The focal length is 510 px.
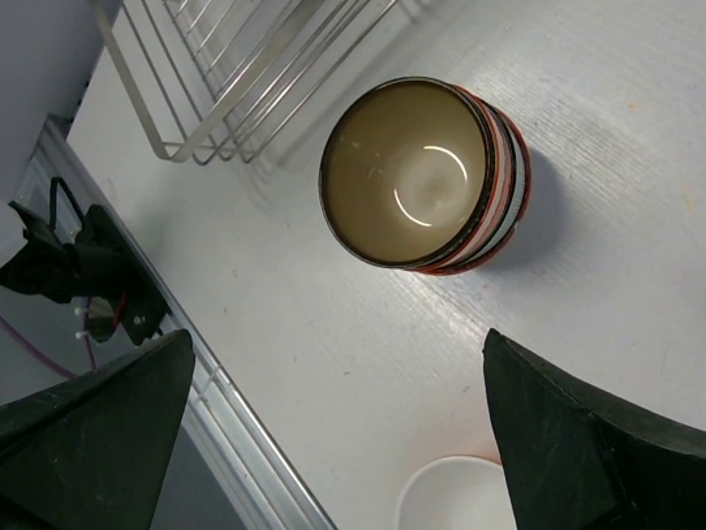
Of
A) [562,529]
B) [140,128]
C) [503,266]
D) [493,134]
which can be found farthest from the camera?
[140,128]

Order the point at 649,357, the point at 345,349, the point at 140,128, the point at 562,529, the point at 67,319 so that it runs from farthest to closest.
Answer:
the point at 67,319 > the point at 140,128 > the point at 345,349 > the point at 649,357 > the point at 562,529

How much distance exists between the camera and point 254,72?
385 millimetres

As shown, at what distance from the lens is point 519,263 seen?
366 millimetres

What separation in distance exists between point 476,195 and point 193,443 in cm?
42.6

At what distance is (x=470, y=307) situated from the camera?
385 millimetres

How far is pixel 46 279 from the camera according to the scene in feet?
1.723

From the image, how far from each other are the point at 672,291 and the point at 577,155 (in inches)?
4.19

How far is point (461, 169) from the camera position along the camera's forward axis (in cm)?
32.9

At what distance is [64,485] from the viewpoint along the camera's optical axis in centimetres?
8.4

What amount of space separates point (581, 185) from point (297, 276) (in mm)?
255

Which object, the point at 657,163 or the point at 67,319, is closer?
the point at 657,163

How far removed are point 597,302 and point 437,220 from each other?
0.119 meters

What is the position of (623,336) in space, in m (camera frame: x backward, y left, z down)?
(-0.326, -0.174, 0.046)

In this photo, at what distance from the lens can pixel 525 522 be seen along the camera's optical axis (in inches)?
4.31

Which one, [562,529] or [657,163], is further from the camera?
[657,163]

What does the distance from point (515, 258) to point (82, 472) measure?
32.6 centimetres

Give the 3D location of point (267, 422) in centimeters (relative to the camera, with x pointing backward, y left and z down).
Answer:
(-49.3, 8.3, 15.3)

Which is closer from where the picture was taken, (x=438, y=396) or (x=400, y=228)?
(x=400, y=228)

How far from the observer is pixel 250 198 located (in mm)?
519

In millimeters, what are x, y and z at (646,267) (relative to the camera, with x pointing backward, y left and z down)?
(-321, -185, 2)

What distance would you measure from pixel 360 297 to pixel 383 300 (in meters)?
0.024

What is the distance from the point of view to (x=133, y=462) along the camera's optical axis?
10.9 cm
